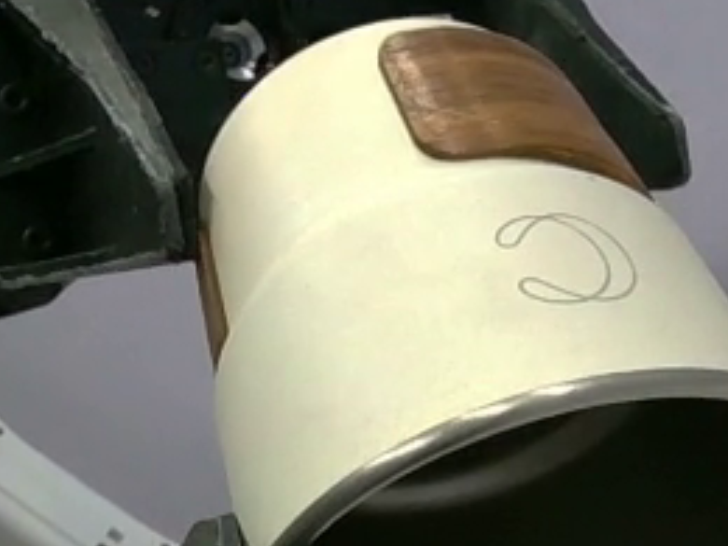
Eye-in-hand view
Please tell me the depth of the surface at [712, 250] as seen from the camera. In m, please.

0.885 m

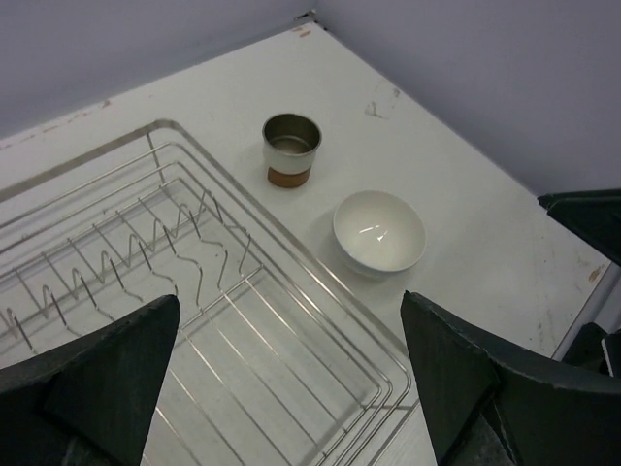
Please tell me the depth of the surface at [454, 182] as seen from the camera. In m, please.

0.612 m

